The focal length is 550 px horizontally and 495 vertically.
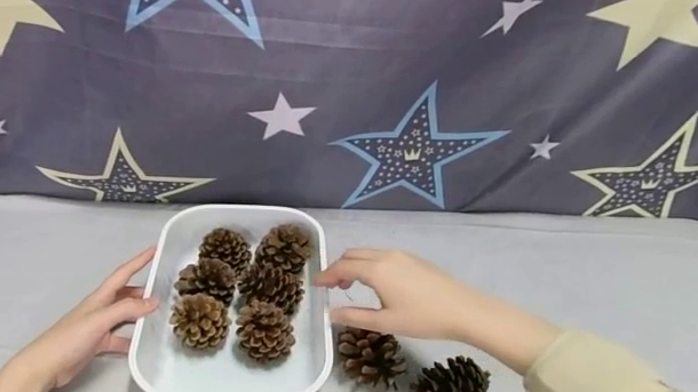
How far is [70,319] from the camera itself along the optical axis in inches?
16.27

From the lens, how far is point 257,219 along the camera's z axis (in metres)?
0.595

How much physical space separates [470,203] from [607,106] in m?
0.184

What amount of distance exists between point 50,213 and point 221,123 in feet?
0.871

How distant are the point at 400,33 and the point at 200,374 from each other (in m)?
0.370

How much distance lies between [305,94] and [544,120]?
266 mm

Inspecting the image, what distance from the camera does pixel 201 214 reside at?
58.8 cm

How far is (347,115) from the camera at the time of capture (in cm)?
57.1

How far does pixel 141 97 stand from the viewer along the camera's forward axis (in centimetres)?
51.9

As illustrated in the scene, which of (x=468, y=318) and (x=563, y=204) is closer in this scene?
(x=468, y=318)

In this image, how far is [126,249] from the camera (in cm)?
57.5

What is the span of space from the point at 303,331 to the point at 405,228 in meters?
0.211

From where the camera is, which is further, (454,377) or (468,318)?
(454,377)

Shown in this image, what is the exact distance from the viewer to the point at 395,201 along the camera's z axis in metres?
0.690

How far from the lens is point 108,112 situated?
0.539 metres

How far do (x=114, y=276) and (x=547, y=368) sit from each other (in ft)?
1.150

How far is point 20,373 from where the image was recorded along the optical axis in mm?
379

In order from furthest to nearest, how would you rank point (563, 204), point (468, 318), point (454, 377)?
point (563, 204) → point (454, 377) → point (468, 318)

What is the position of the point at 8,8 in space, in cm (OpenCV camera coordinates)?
(-31.2, -19.2, 48.0)

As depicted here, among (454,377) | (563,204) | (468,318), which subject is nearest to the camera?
(468,318)

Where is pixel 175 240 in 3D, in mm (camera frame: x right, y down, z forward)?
(-177, 51, 547)

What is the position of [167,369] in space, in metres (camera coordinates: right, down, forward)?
(-0.157, 0.167, 0.458)
